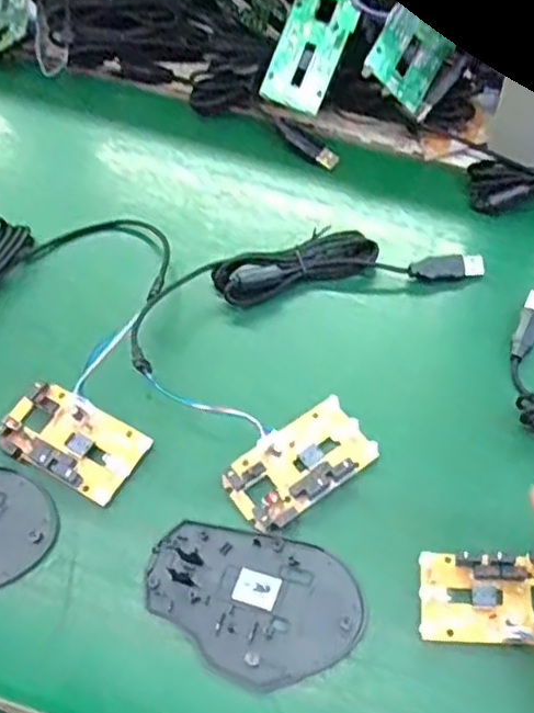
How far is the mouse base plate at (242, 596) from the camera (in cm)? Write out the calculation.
Edge pixels: (145, 605), (364, 605)
Physical size ≈ 11.0 cm
Size in the image = 364 - 145 = 219 px
Focal length ≈ 720 px
Distance from the camera = focal length × physical size / size in the image = 720 × 11.0 / 219 = 36.2 cm
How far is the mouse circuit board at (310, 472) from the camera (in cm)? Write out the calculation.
Edge pixels: (236, 509), (357, 420)
Physical size ≈ 8.1 cm
Size in the image = √((357 - 236)² + (509 - 420)²) = 150 px
Distance from the camera = focal length × physical size / size in the image = 720 × 8.1 / 150 = 38.9 cm
